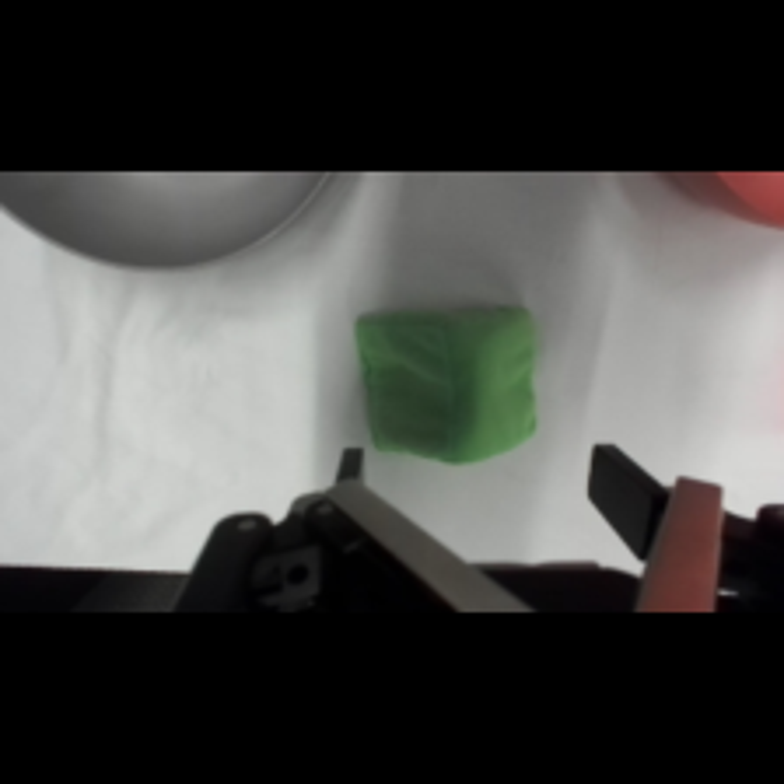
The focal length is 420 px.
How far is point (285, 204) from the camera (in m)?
0.209
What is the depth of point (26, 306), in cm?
23.9
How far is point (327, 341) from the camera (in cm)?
24.7
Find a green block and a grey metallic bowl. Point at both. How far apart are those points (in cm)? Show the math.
Green block: at (449, 386), depth ≈ 21.1 cm
Grey metallic bowl: at (141, 218), depth ≈ 20.9 cm
Gap across the image ≈ 17.3 cm
Depth gap = 21.1 - 20.9 = 0.2 cm
Straight-line distance = √(gap across the image² + depth gap²) = √(17.3² + 0.2²) = 17.3 cm
